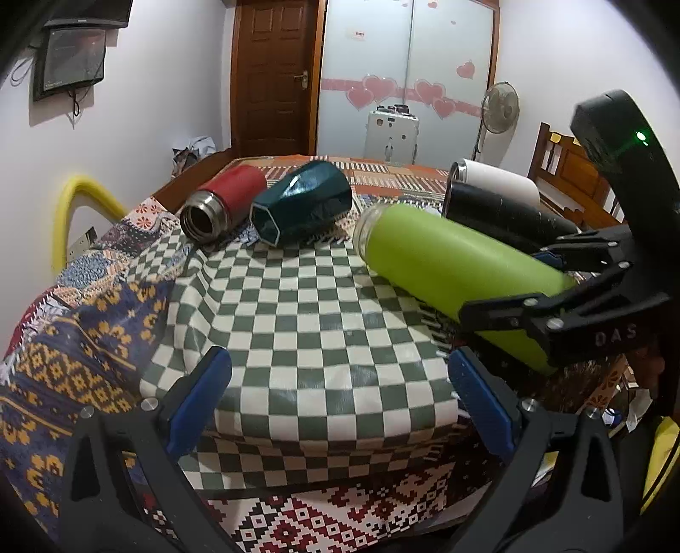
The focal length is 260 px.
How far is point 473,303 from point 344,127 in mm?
2173

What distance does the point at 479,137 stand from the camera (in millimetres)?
1691

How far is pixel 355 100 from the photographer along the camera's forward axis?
5.844 feet

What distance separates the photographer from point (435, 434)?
123mm

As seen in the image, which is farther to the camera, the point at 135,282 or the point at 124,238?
the point at 124,238

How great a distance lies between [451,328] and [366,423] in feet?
0.300

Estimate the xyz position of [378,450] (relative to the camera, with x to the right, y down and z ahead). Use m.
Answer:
(0.024, 0.114, 0.140)

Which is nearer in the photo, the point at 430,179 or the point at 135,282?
the point at 135,282

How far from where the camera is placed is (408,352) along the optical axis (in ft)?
0.504

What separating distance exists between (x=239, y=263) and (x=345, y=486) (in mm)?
204

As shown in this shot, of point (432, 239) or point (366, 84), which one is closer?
point (432, 239)

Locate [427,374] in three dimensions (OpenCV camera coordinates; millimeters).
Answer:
(51, 59, 140)

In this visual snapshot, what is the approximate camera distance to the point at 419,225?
0.174 metres

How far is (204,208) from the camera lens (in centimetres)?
21.2

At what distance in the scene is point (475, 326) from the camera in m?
0.131

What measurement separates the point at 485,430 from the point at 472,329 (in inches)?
2.85

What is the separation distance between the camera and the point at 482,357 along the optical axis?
0.491 feet

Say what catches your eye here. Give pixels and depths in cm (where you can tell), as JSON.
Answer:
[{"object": "red cup", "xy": [225, 200], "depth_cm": 22.8}, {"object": "yellow tube", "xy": [61, 216]}, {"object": "dark teal cup", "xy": [302, 204], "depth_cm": 22.0}, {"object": "green cup", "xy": [451, 268], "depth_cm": 15.6}, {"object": "checked cloth", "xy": [298, 323], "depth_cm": 17.0}]
